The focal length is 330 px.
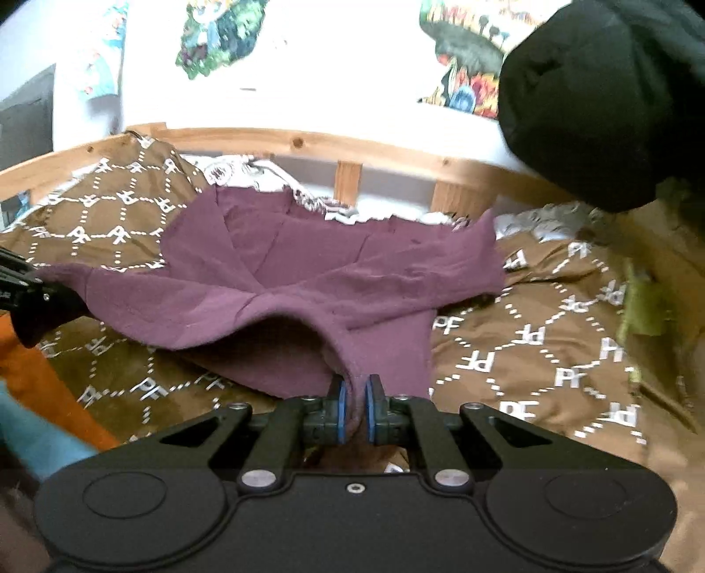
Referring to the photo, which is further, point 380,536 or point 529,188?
point 529,188

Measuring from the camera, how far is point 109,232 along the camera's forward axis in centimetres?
39.1

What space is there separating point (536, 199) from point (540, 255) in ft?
0.856

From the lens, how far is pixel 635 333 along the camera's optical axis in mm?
298

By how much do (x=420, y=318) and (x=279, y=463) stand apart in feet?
1.020

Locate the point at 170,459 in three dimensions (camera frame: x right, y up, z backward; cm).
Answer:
(-3.9, -3.2, -5.5)

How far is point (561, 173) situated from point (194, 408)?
0.480 meters

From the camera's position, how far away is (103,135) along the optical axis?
704 millimetres

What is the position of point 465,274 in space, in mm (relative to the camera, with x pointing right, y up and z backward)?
(120, 33, -349)

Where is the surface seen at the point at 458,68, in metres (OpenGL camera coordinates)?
(0.202, 0.469, -0.505)

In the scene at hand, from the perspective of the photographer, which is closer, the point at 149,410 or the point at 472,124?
the point at 149,410

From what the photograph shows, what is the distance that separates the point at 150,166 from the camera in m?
0.467

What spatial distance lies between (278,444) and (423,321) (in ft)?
1.000

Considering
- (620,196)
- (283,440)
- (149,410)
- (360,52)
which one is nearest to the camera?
(283,440)

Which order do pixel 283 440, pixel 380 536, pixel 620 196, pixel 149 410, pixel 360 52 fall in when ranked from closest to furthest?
pixel 380 536 → pixel 283 440 → pixel 149 410 → pixel 620 196 → pixel 360 52

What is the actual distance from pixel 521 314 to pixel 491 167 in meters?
0.331

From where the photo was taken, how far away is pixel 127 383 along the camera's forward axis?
267 mm

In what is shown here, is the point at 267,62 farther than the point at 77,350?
Yes

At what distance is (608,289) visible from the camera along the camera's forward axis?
311 mm

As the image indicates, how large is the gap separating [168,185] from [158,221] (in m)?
0.081

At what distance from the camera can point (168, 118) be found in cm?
65.7

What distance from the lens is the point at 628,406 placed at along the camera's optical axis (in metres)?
0.202

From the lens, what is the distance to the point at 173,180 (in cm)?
48.3
